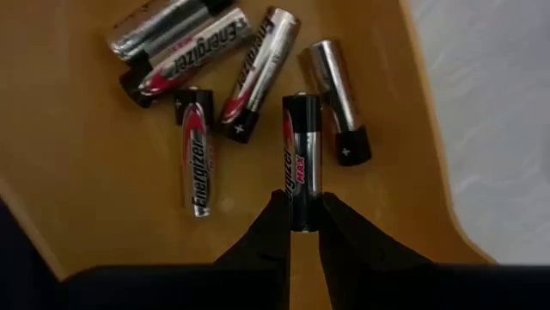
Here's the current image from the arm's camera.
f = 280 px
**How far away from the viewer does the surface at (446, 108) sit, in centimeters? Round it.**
Approximately 12 cm.

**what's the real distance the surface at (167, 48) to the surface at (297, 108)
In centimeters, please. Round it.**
About 5 cm apart.

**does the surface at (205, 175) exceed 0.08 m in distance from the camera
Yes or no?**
yes

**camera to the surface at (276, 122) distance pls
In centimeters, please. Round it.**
Roughly 12 cm.

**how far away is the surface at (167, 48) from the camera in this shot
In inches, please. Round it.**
Around 4 in.

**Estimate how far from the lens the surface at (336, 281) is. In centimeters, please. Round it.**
8 cm or so.

